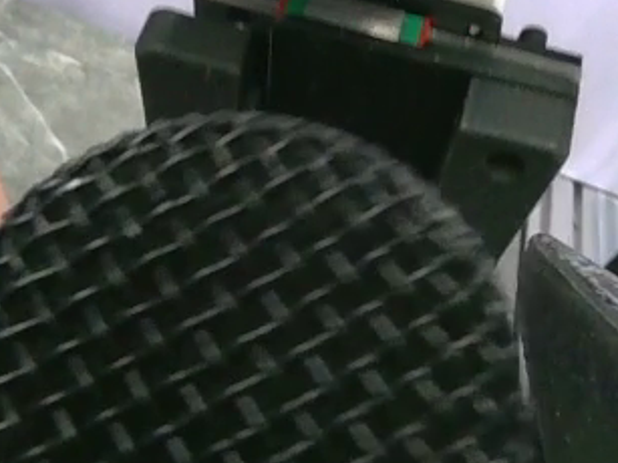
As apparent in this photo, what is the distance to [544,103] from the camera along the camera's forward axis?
0.161m

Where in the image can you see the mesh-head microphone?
(220, 361)

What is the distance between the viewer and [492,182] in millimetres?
167

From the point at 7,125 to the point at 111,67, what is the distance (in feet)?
0.379

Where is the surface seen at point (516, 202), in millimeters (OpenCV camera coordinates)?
(41, -6, 170)

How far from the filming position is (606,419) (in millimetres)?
97

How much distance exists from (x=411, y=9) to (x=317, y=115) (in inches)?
1.22

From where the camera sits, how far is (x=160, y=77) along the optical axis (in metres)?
0.165

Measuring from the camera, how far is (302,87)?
0.577 ft

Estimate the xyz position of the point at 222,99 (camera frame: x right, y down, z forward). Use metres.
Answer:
(-0.017, -0.025, 0.166)

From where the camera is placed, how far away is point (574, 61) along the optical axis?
0.548ft

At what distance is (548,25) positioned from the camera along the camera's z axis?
0.688 meters

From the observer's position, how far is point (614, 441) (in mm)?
94
